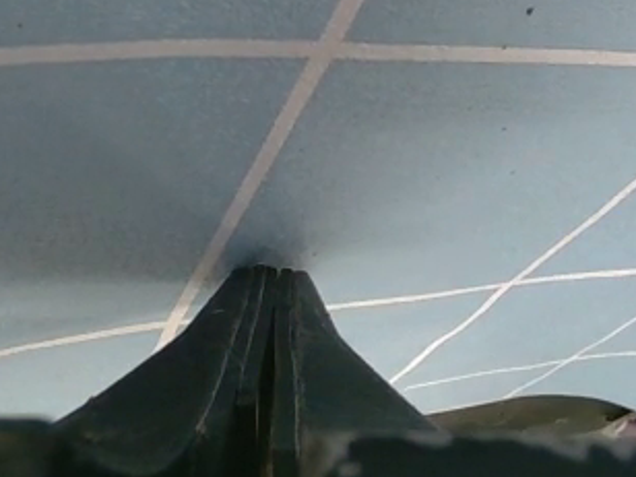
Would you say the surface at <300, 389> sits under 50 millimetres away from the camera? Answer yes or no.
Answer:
no
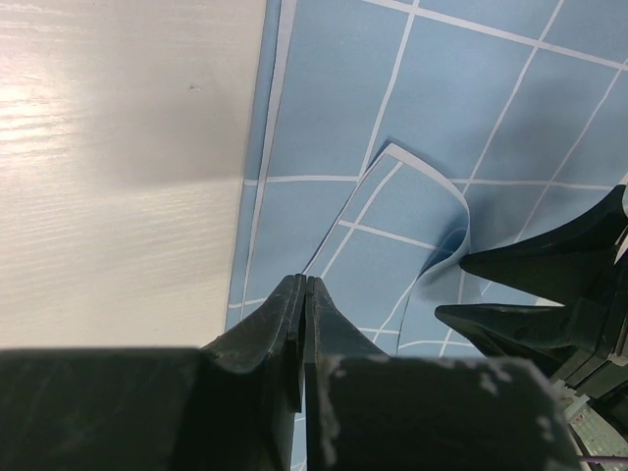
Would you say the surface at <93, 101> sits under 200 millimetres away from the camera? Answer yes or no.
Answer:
yes
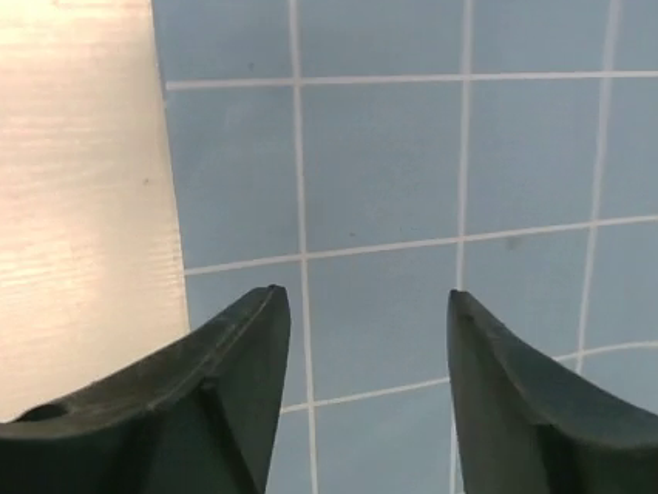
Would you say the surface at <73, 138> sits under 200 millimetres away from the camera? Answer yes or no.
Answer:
no
